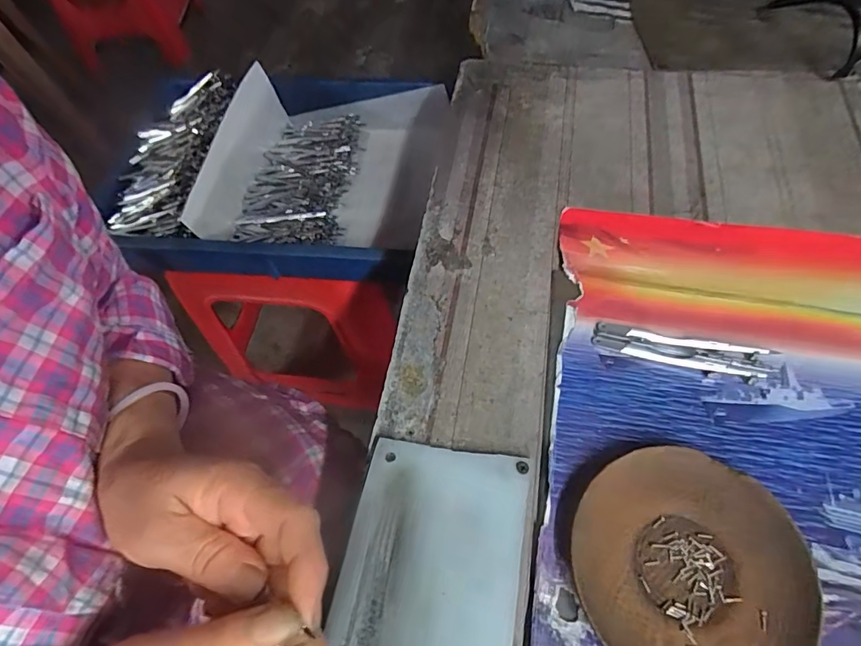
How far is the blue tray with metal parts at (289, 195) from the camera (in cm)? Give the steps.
Edges: (115, 182), (428, 199)
Physical size: about 39.7 cm
Size in the image = sqrt((428 - 115)^2 + (199 - 182)^2) = 313 px
Focal length: about 470 px
Depth = focal length * physical size / size in the image = 470 * 39.7 / 313 = 59.6 cm
